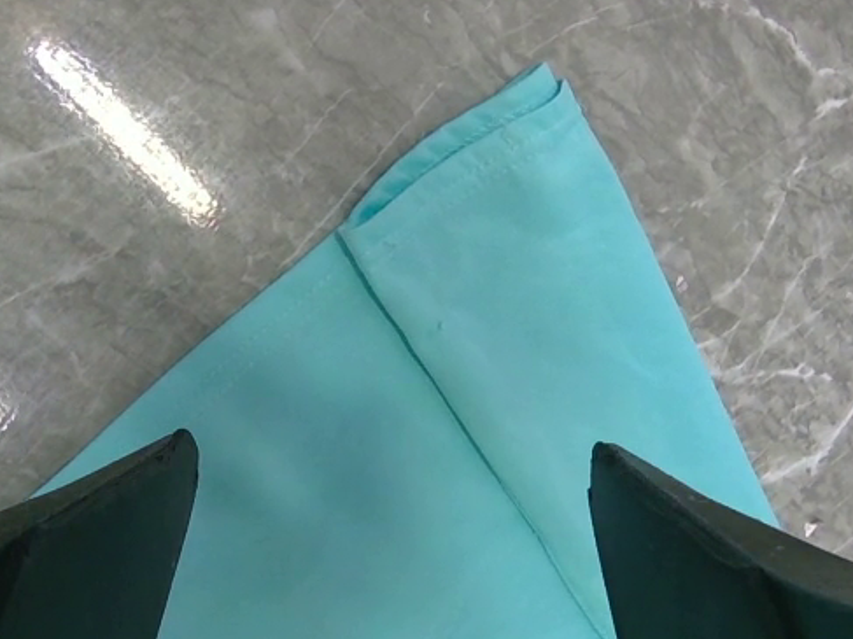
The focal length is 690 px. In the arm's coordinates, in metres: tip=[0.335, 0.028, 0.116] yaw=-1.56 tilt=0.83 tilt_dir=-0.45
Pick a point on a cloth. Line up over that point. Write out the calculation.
Cloth: pixel (387, 618)
Spot straight below the gripper: (274, 380)
Error right in the picture: about 0.044 m
Error up in the picture: about -0.102 m
Picture right, in the arm's axes = (cos(yaw), sin(yaw)) = (cos(-1.56), sin(-1.56)) = (0.011, -1.000)
Picture up, in the arm's axes = (-sin(yaw), cos(yaw)) = (1.000, 0.011)
Move = error right * picture right + error up * picture up = 0.044 * (0.011, -1.000) + (-0.102) * (1.000, 0.011) = (-0.102, -0.045) m
New position = tip + move = (0.335, 0.028) + (-0.102, -0.045) = (0.233, -0.017) m
Distance to move = sqrt((-0.102)^2 + (-0.045)^2) = 0.111 m
Already lined up (within 0.02 m)? 0.111 >= 0.02, so no
